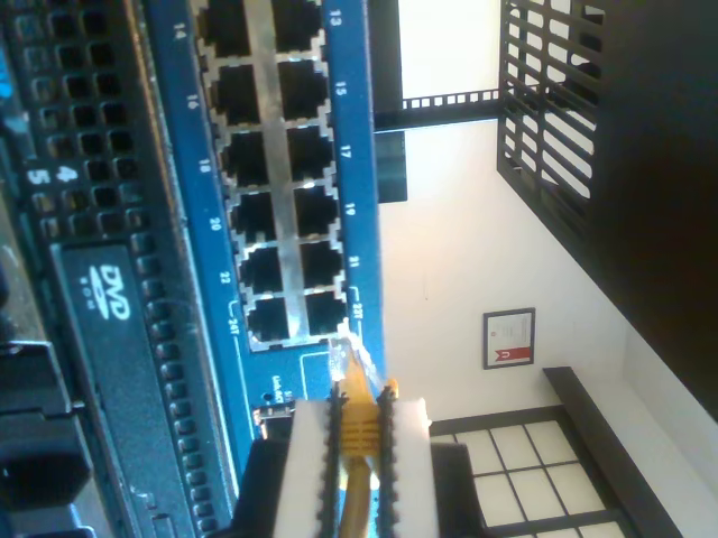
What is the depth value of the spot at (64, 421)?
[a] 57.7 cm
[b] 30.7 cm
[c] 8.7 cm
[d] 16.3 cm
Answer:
[d]
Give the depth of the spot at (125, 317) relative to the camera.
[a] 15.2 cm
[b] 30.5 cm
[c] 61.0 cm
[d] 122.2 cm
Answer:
[a]
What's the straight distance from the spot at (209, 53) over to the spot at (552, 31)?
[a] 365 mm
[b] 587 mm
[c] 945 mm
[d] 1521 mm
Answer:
[a]
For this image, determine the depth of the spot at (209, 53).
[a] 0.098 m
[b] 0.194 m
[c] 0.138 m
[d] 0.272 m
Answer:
[c]
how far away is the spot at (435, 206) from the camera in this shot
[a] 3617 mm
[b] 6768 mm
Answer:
[a]
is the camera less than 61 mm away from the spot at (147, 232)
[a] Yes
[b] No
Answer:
[b]
